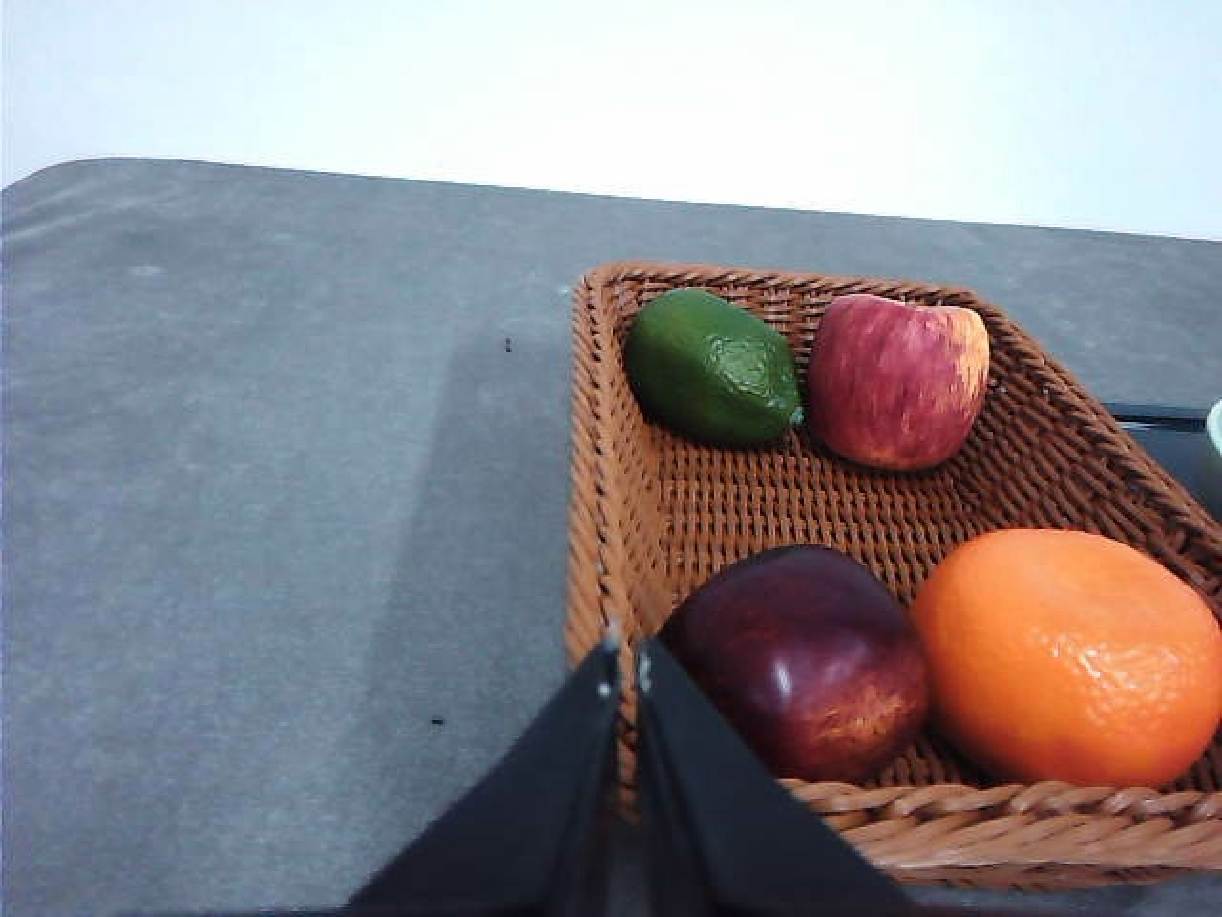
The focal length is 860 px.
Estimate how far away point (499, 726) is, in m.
0.257
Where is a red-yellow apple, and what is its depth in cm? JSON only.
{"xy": [898, 373], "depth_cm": 33.1}
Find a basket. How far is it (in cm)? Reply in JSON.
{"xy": [669, 507], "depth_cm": 33.5}
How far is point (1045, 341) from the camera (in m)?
0.543
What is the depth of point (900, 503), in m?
0.355
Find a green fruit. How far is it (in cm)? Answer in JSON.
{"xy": [711, 371], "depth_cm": 34.9}
